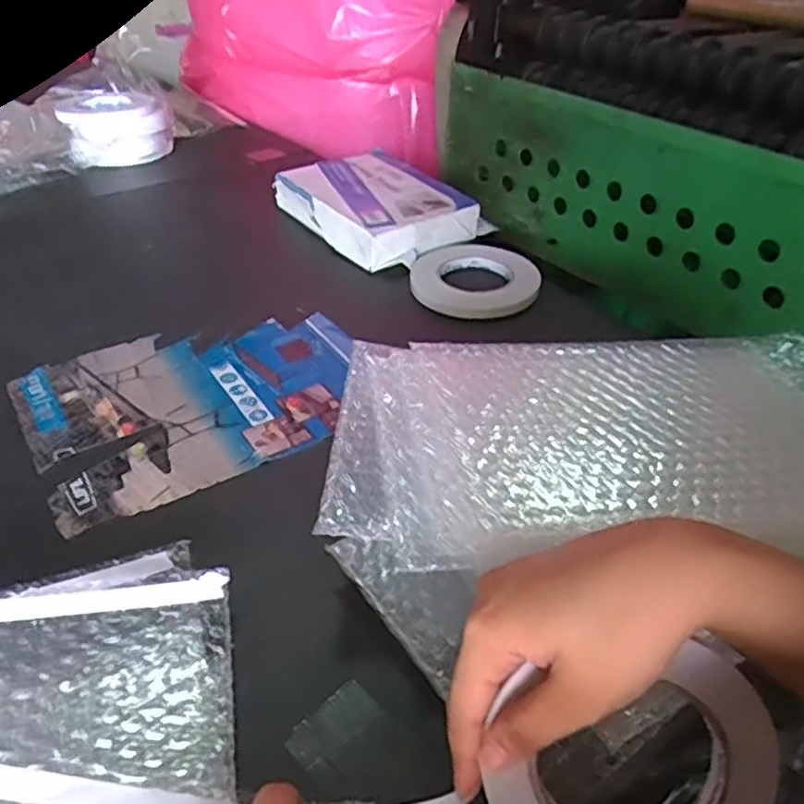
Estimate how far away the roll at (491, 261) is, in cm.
72.5
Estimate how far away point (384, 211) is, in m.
0.795
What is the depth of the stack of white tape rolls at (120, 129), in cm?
98.7
